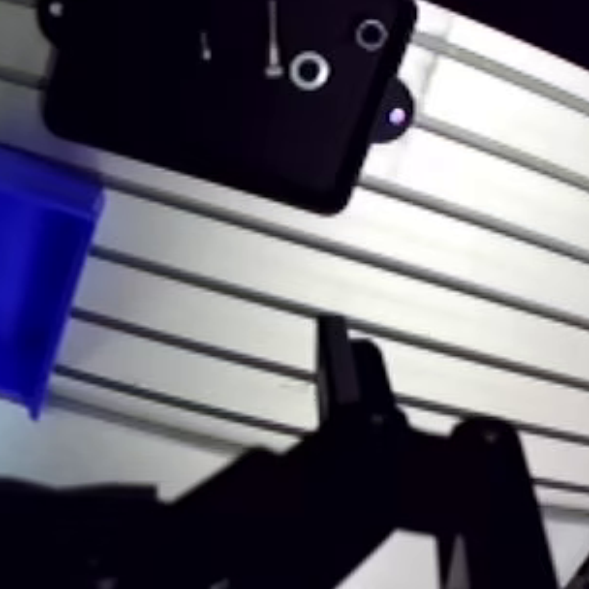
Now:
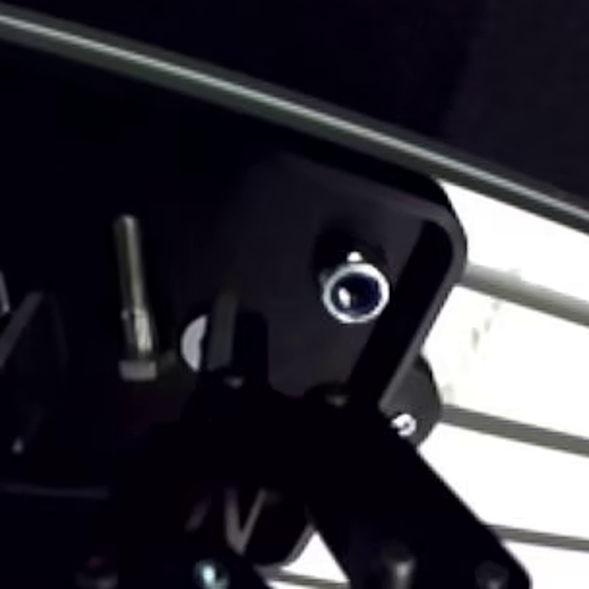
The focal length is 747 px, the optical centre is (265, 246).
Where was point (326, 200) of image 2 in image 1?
out of view
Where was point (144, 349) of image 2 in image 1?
[275, 63]
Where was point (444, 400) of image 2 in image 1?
[417, 109]
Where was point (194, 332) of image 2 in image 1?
[296, 62]
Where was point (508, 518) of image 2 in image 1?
[462, 198]
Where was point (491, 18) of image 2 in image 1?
hidden
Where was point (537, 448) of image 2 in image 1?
[470, 146]
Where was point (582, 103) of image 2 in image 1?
hidden
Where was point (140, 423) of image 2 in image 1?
[265, 121]
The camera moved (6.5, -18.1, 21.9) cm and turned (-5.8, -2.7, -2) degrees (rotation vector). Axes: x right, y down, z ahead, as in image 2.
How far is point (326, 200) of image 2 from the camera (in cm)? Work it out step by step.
Match in image 1: out of view, so can't triangulate
Depth by eye ≈ 19.6 cm
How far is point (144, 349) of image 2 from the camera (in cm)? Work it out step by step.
Match in image 1: (275, 63)
Lens distortion: small
Without the rotation = (275, 63) rotated by (5.8, 2.7, 2) degrees = (319, -19)
Parallax in y = -19 - 349 = -368 px
Pixels from centre = -19 - 246 = -265 px
Depth = (focal length · move down - pixels from centre · move ahead) / parallax = (747 · (-18.1) - (-265) · 21.9) / (-368) = (-13520.7 - (-5803.5)) / (-368) = -7717.2 / (-368) = 21.0 cm
